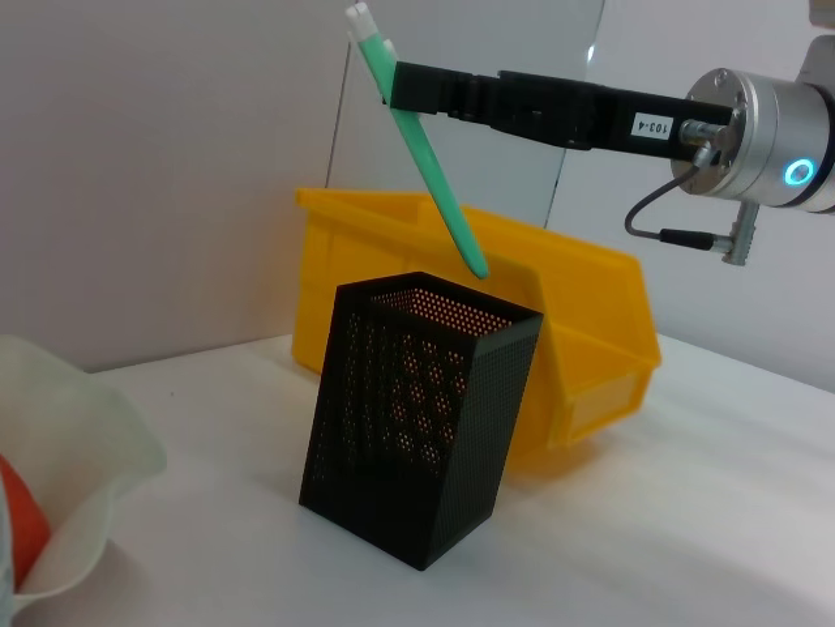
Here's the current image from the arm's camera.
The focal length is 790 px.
- required jaw opening for the pen holder seen at (427,358): 0.094 metres
- depth reading for the pen holder seen at (427,358): 0.326 metres
